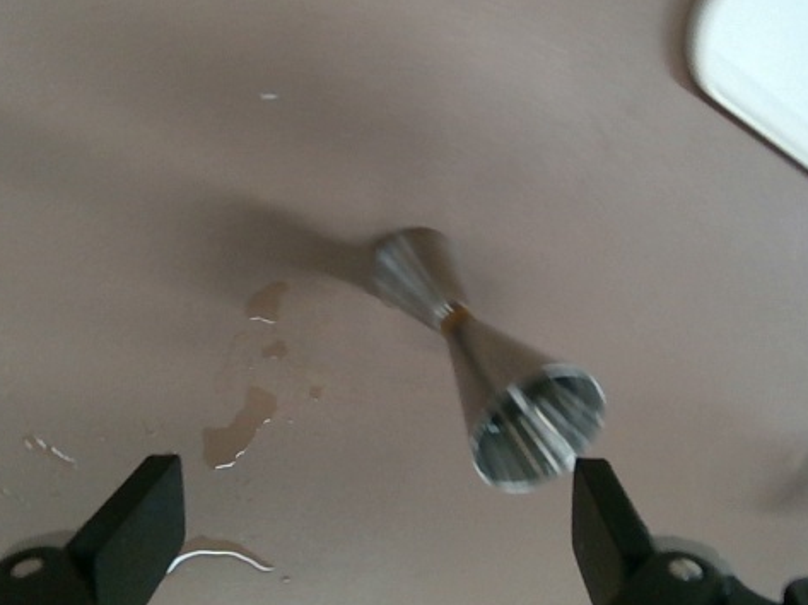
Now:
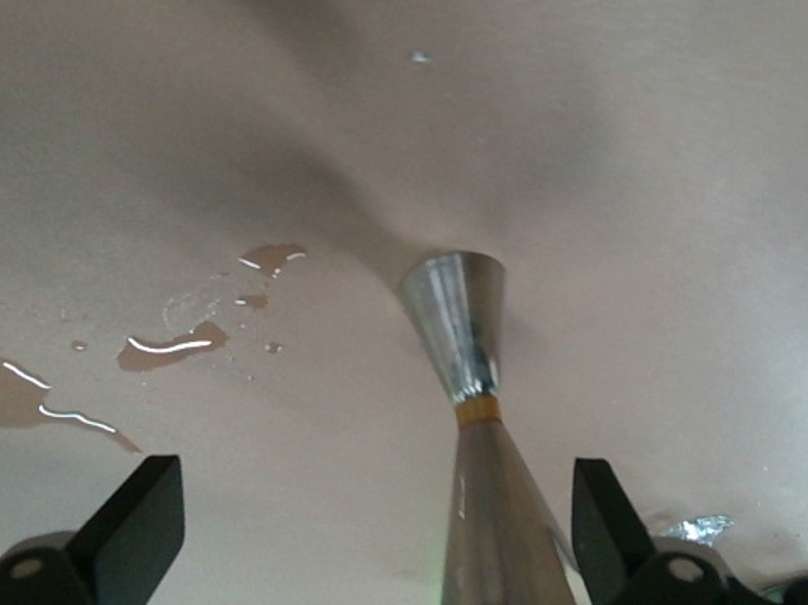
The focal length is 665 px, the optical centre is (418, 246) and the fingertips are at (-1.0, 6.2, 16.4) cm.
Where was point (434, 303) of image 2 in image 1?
[393, 275]
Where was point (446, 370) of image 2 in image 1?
[423, 313]
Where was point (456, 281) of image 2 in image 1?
[402, 249]
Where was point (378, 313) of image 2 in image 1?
[372, 318]
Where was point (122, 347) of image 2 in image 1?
[202, 444]
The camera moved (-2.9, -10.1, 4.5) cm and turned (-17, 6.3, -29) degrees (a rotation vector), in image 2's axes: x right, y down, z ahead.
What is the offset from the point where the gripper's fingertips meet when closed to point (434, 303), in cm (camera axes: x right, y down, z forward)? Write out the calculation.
Match in image 1: (393, 275)
Lens distortion: small
Without the rotation = (393, 275) rotated by (17, -6.3, 29) degrees = (359, 46)
Disparity in y = 46 - 303 = -257 px
Pixels from centre = 46 - 246 = -200 px
Depth = (focal length * move down - pixels from centre * move ahead) / disparity = (665 * (-10.1) - (-200) * 4.5) / (-257) = (-6716.5 - (-900)) / (-257) = -5816.5 / (-257) = 22.6 cm
Right of the camera = (x - centre x) * depth / focal length = (434 - 418) * 22.6 / 665 = 0.5 cm
Down from the camera = (y - centre y) * depth / focal length = (303 - 246) * 22.6 / 665 = 1.9 cm
From the fingertips = (right, down, depth) - fingertips = (0.5, 1.9, 22.6) - (-1.0, 6.2, 16.4) = (1.5, -4.3, 6.2) cm
Between the fingers? no
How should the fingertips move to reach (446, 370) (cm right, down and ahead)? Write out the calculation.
Match in image 1: (423, 313)
Lens distortion: small
Without the rotation = (423, 313) rotated by (17, -6.3, 29) degrees = (368, 97)
Disparity in y = 97 - 370 = -273 px
Pixels from centre = 97 - 246 = -149 px
Depth = (focal length * move down - pixels from centre * move ahead) / disparity = (665 * (-10.1) - (-149) * 4.5) / (-273) = (-6716.5 - (-670.5)) / (-273) = -6046 / (-273) = 22.1 cm
Right of the camera = (x - centre x) * depth / focal length = (446 - 418) * 22.1 / 665 = 0.9 cm
Down from the camera = (y - centre y) * depth / focal length = (370 - 246) * 22.1 / 665 = 4.1 cm
From the fingertips = (right, down, depth) - fingertips = (0.9, 4.1, 22.1) - (-1.0, 6.2, 16.4) = (1.9, -2.1, 5.7) cm
Between the fingers? no
